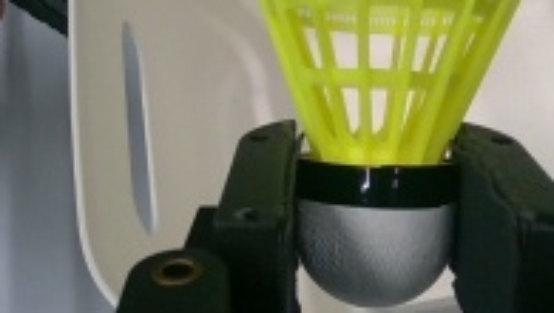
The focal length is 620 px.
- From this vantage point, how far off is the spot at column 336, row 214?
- 8.9 centimetres
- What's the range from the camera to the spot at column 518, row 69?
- 32.0 centimetres
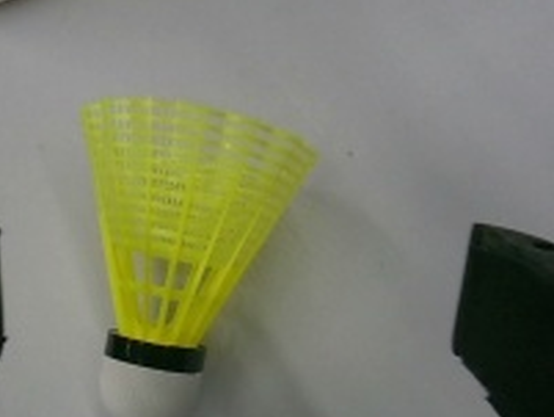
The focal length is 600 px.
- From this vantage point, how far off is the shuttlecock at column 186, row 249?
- 14.8 centimetres
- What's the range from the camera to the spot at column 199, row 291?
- 15.2 centimetres
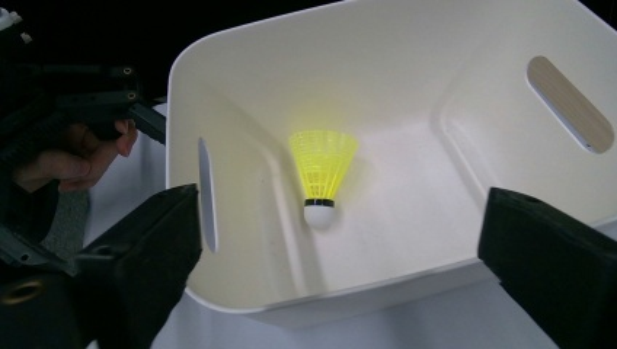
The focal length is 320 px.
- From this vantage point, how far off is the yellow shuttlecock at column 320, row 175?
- 27.3 centimetres
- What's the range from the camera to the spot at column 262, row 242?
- 28.1 centimetres
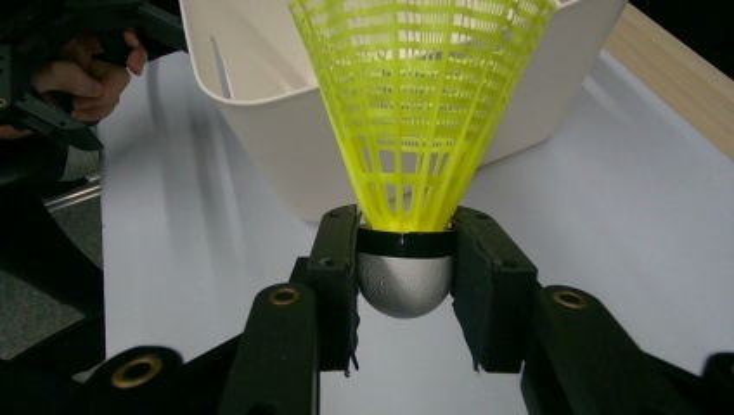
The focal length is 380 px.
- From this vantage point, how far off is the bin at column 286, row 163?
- 22.2 centimetres
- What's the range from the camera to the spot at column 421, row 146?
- 7.6 centimetres
